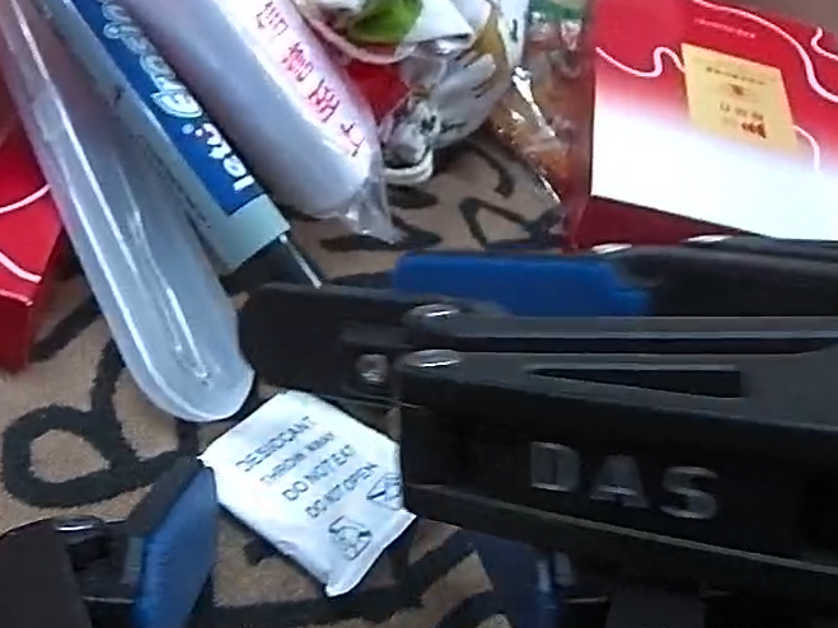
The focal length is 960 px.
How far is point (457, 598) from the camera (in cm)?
17.4
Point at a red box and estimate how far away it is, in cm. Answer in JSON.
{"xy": [726, 120], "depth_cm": 28.5}
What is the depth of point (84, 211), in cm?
18.8
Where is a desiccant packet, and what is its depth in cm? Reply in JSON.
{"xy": [302, 469], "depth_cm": 18.2}
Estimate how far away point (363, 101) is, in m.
0.233
